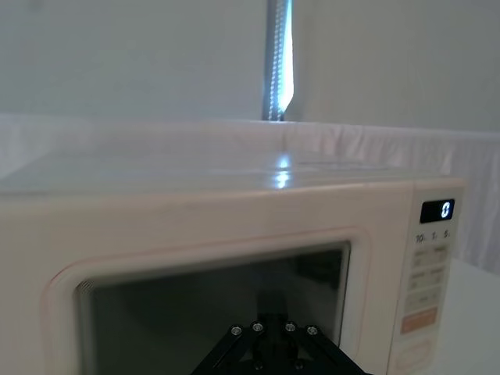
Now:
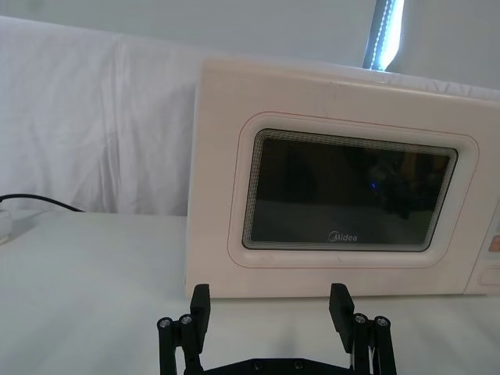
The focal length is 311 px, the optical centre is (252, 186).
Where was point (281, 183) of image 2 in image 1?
[128, 338]
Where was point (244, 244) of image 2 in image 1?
out of view
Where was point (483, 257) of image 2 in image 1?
[396, 342]
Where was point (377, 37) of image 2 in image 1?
[272, 81]
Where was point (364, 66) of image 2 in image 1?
[264, 109]
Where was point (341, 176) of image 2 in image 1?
[212, 305]
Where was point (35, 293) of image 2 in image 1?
out of view
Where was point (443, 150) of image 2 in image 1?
[332, 245]
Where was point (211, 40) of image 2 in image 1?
[88, 97]
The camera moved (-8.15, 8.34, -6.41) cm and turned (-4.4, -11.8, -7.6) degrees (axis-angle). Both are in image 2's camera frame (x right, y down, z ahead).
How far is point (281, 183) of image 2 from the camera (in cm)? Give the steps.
In image 1: (128, 338)
Lens distortion: small
Corrected for the turn = (128, 338) rotated by (4.4, 11.8, 7.6) degrees = (185, 289)
Parallax in y = 289 − 183 = 106 px
Pixels from centre = 289 − 186 = 103 px
Depth = (focal length × move down − pixels from centre × move ahead) ÷ parallax = (311 × 8.34 − 103 × (-6.41)) ÷ 106 = (2593.74 − (-660.23)) ÷ 106 = 3253.97 ÷ 106 = 30.7 cm
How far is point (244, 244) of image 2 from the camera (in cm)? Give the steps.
In image 1: out of view, so can't triangulate
Estimated depth ≈ 31.6 cm
